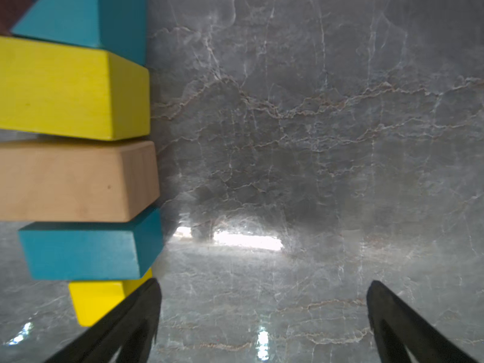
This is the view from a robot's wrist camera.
Query: Does reaching the yellow cube at x=43, y=87 mean moving the hand left or right?
[A] left [B] right
Result: A
Query: To have my jaws aim straight at the teal brick at x=69, y=251, which way in my camera view: up or down?
[A] up [B] down
Result: A
Query: Please say if the teal brick at x=69, y=251 is on the left or right of the tool.
[A] right [B] left
Result: B
Query: The yellow cube at x=43, y=87: still ahead of the fingertips after they advance 3 centimeters in the direction they face?
[A] Yes [B] No
Result: B
Query: How far forward, along the gripper's axis, is the teal brick at x=69, y=251 from the tips of the jaws?
Result: 0.6 centimeters
Query: wrist cam: the yellow cube at x=43, y=87 above or below the jaws' center line, how far
[A] up 8.2 centimeters [B] down 8.2 centimeters
Result: A
